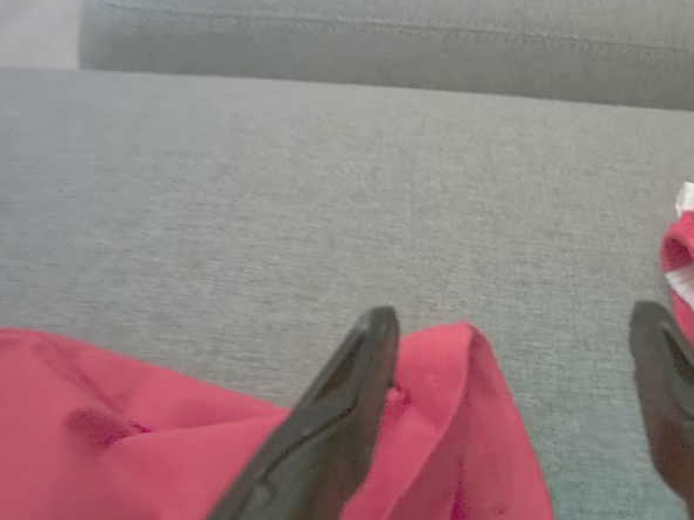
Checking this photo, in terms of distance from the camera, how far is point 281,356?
18.1 cm

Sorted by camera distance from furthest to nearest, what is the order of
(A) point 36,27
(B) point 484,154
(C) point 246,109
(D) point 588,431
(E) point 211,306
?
(A) point 36,27, (C) point 246,109, (B) point 484,154, (E) point 211,306, (D) point 588,431

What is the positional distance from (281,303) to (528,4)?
0.303 meters

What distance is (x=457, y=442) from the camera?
13.3 centimetres

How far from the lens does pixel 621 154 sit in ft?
0.783

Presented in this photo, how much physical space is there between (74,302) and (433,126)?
15.6 centimetres

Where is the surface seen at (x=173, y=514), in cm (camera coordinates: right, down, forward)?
(-3.8, 5.8, 14.3)

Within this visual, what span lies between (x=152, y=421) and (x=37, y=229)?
10.3cm

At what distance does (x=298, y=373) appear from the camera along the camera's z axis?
177 millimetres

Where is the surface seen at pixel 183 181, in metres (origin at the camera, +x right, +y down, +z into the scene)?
(-0.060, -0.030, 0.244)

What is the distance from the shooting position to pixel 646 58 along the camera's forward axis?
36.3cm

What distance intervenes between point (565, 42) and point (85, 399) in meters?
0.350

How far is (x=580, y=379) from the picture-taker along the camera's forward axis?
0.163 m

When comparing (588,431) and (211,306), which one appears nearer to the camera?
(588,431)

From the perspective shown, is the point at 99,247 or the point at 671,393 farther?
the point at 99,247

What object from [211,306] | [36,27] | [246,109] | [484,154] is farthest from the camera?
[36,27]

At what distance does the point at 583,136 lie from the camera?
252 millimetres

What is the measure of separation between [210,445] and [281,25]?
340 mm

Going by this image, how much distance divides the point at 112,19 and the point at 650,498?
1.500ft

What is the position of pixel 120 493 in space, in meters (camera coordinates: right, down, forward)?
(-0.051, 0.054, 0.148)

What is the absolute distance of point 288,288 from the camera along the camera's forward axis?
19.9cm

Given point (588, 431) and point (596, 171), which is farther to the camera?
point (596, 171)

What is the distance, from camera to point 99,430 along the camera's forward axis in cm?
16.1
